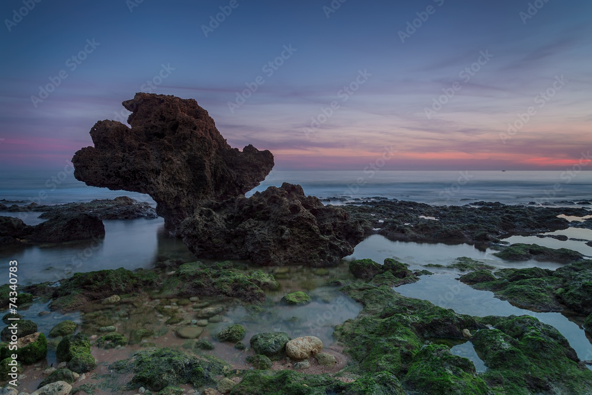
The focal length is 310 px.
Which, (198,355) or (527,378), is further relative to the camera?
(198,355)

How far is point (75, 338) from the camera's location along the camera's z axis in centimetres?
481

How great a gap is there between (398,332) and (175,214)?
11.1 m

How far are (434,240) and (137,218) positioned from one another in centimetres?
1654

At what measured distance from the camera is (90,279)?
7051mm

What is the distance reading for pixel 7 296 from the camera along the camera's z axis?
6.54 m

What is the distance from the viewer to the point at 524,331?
194 inches

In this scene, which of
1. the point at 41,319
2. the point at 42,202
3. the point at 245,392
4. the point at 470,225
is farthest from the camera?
the point at 42,202

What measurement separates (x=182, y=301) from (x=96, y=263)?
484 cm

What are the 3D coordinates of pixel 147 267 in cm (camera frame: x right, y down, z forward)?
(-458, 218, 961)

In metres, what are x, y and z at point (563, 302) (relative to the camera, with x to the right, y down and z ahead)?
(5.63, 2.22, 6.55)

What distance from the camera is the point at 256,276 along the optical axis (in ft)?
26.3

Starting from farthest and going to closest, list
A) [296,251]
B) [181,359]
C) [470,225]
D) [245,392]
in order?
[470,225] → [296,251] → [181,359] → [245,392]

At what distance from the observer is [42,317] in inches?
240

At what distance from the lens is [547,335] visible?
188 inches

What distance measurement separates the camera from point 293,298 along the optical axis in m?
6.98

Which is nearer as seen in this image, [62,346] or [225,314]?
[62,346]

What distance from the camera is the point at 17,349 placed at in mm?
4434

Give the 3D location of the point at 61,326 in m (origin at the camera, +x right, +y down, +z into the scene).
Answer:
(-4.16, 2.29, 5.51)

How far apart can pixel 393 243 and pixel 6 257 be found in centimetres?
1398

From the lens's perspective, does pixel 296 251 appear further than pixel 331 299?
Yes

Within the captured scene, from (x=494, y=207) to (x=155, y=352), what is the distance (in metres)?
26.6

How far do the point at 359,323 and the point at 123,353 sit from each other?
157 inches
